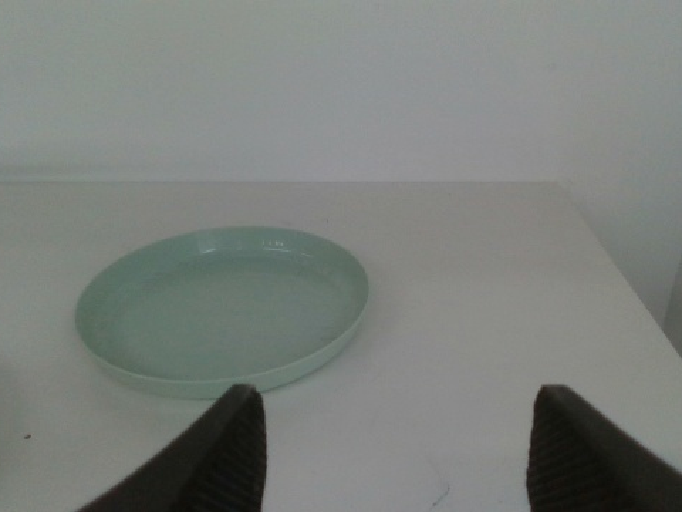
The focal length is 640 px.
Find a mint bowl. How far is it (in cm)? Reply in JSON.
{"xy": [222, 309], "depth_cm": 44.5}
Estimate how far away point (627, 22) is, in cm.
57.5
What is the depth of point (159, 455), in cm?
8.8
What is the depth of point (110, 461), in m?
0.326
